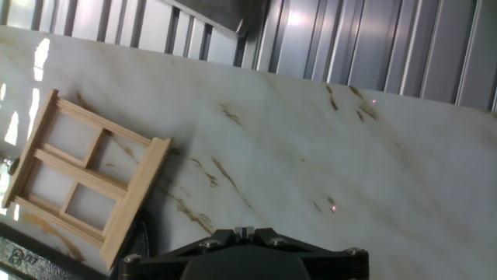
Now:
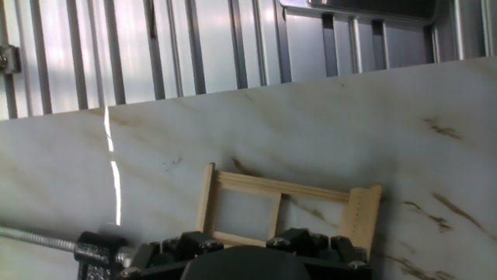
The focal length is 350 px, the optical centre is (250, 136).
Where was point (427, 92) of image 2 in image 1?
[228, 86]
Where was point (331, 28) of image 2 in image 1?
[177, 18]
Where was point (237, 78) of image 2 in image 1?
[98, 32]
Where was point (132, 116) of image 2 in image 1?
[10, 37]
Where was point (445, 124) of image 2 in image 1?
[233, 112]
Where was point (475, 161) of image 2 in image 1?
[245, 143]
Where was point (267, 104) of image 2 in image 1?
[115, 59]
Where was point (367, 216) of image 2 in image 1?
[156, 158]
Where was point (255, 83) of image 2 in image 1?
[111, 40]
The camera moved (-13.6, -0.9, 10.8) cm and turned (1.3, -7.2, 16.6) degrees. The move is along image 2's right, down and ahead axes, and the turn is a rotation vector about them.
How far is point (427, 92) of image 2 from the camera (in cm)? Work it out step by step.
Match in image 1: (228, 86)
Lens distortion: small
With the camera's turn undone = (228, 86) rotated by (-1.3, 7.2, -16.6) degrees = (259, 96)
Disparity in x = 259 − 427 = -168 px
Pixels from centre = 259 − 250 = 9 px
Depth = (focal length × move right − pixels from centre × move ahead) ÷ disparity = (350 × (-13.6) − 9 × 10.8) ÷ (-168) = (-4760 − 97.2) ÷ (-168) = -4857.2 ÷ (-168) = 28.9 cm
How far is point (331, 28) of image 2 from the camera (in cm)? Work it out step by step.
Match in image 1: (177, 18)
Lens distortion: small
With the camera's turn undone = (177, 18) rotated by (-1.3, 7.2, -16.6) degrees = (193, 48)
Disparity in x = 193 − 331 = -138 px
Pixels from centre = 193 − 250 = -57 px
Depth = (focal length × move right − pixels from centre × move ahead) ÷ disparity = (350 × (-13.6) − (-57) × 10.8) ÷ (-138) = (-4760 − (-615.6)) ÷ (-138) = -4144.4 ÷ (-138) = 30.0 cm
